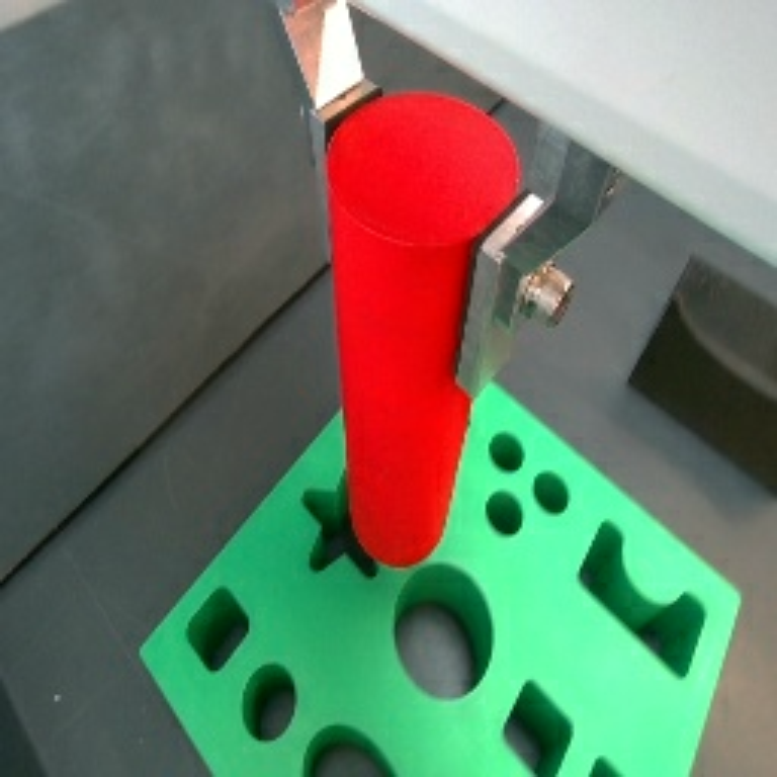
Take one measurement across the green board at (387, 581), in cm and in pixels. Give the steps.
Physical span ≈ 28.8 cm
Edges: (198, 581), (723, 581)
Span in pixels = 723 − 198 = 525 px
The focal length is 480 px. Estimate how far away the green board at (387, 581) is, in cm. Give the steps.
Depth = focal length × physical span / span in pixels = 480 × 28.8 / 525 = 26.3 cm
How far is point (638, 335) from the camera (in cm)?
40.7
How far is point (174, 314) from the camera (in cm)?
35.1
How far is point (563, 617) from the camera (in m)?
0.250
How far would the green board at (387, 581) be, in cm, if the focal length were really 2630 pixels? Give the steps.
Depth = focal length × physical span / span in pixels = 2630 × 28.8 / 525 = 144.3 cm
